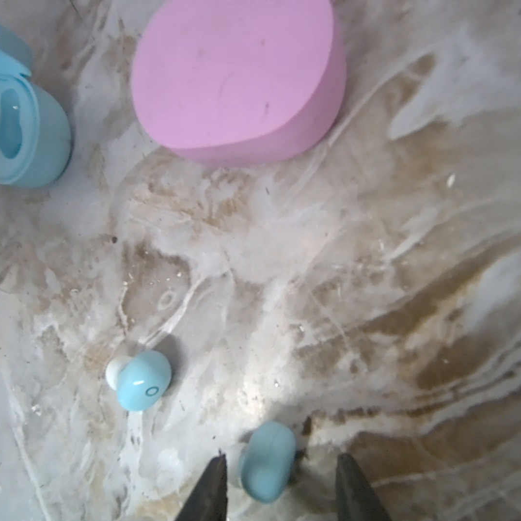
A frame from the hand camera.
<question>If the robot grabbed at the view's centre and missed the blue charging case at (x=12, y=136), on which side of the blue charging case at (x=12, y=136) did that attempt land, right or left?</question>
<answer>right</answer>
<question>Which side of the blue charging case at (x=12, y=136) would you tap to send it away from the middle of the picture, left or right?</question>
<answer>right</answer>
